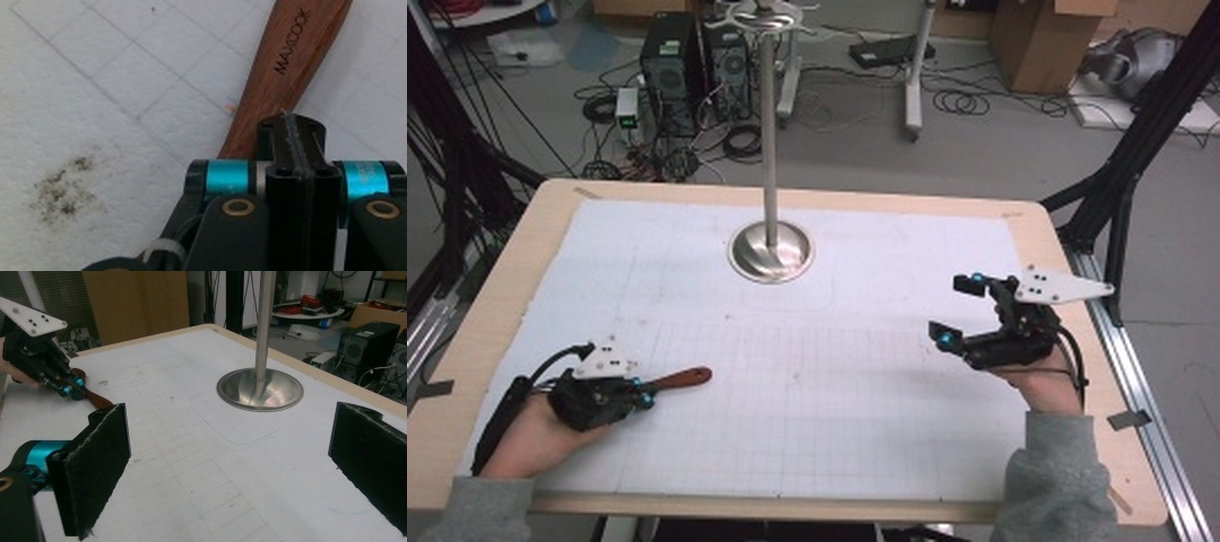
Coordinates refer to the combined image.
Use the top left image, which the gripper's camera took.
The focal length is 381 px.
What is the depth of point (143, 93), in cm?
12.6
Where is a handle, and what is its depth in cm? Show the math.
Pixel: (291, 51)
Endpoints: (259, 45), (315, 69)
Apparent size = √((315 − 259)² + (69 − 45)²) = 61 px
Real size ≈ 1.7 cm
Depth = focal length × real size ÷ apparent size = 381 × 1.7 ÷ 61 = 10.6 cm
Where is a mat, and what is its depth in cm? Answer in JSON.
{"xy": [67, 182], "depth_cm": 11.4}
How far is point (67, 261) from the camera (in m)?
0.105
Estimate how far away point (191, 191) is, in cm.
8.0
